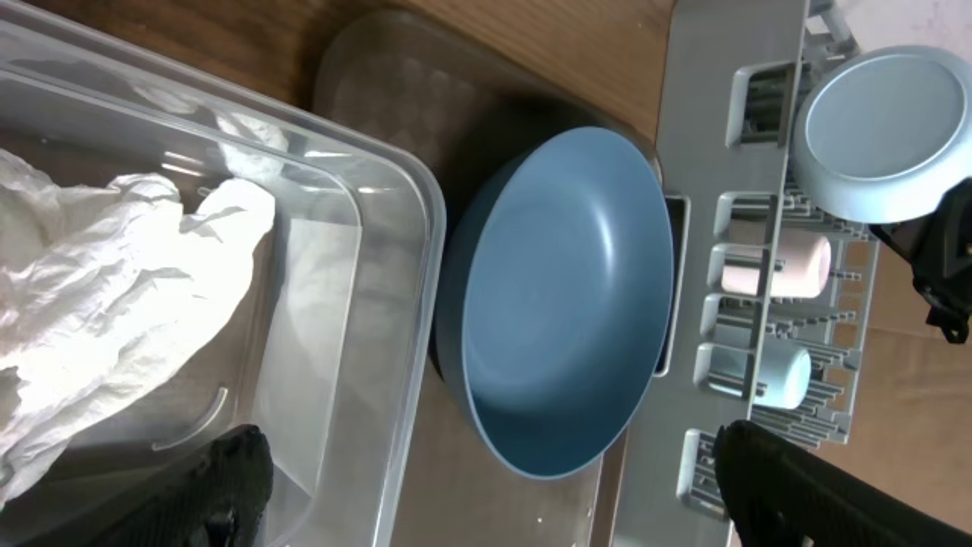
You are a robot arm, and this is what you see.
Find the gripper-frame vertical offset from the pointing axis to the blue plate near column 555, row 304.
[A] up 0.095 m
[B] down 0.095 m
B
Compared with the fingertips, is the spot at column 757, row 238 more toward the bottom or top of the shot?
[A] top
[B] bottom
A
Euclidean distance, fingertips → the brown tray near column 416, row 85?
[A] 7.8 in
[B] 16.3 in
A
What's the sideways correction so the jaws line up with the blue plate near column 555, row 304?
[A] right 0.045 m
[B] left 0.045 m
A
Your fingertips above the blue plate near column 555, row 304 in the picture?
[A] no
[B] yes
A
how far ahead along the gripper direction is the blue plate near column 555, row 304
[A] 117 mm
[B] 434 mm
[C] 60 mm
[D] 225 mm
D
